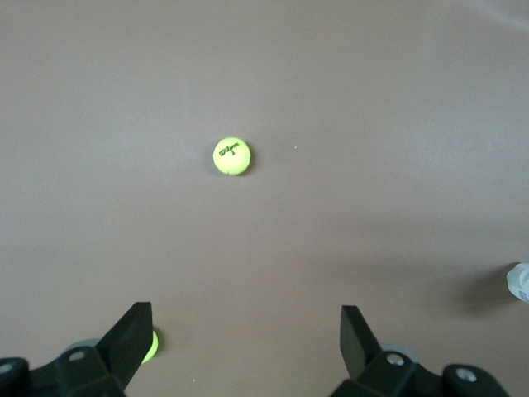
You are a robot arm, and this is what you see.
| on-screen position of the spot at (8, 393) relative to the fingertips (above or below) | Below. |
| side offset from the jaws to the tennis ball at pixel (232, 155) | Left 5 cm. |
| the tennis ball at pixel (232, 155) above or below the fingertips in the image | Above. |
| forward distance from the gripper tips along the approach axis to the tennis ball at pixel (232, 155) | 42 cm. |
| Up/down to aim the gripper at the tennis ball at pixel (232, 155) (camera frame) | Up. |
